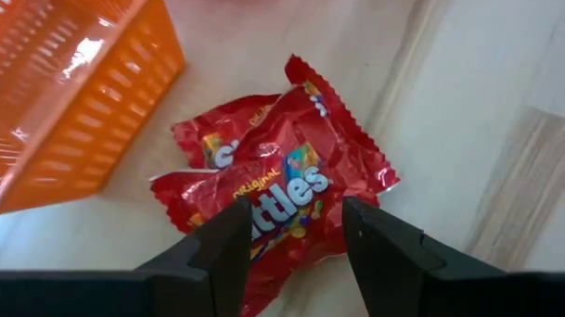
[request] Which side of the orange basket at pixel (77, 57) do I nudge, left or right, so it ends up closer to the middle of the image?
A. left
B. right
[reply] A
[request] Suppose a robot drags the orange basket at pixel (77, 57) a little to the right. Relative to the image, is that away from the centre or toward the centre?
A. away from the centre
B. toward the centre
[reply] B
